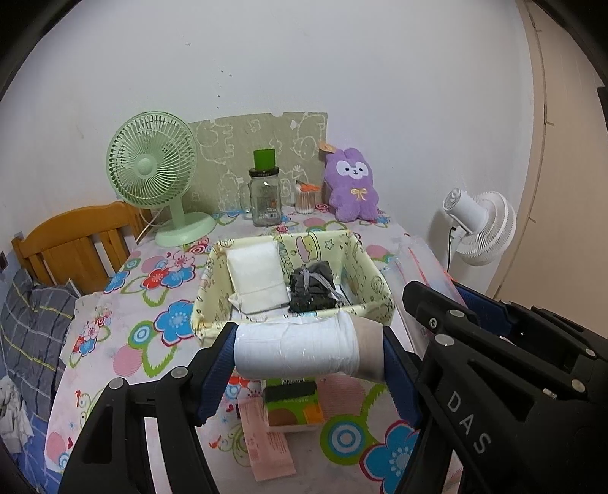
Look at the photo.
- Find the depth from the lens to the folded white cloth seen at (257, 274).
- 29.3cm
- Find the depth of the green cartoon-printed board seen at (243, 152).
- 57.9cm
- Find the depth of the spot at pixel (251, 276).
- 29.2cm
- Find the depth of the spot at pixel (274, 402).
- 18.9cm
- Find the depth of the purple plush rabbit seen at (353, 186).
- 56.1cm
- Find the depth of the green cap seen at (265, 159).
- 48.5cm
